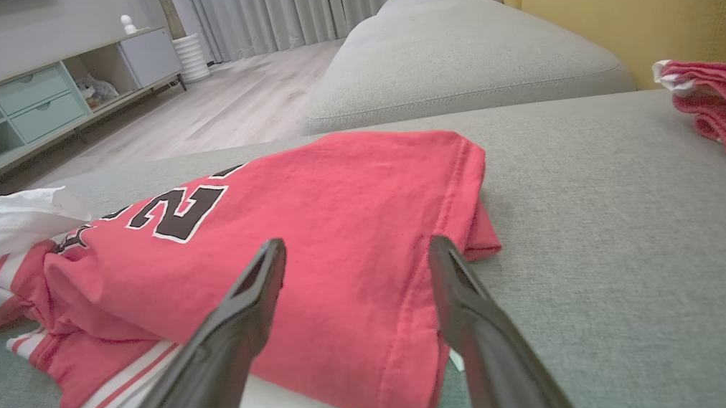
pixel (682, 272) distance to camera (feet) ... 0.5
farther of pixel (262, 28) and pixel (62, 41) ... pixel (262, 28)
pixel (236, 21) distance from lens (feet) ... 11.8
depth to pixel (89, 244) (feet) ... 0.7
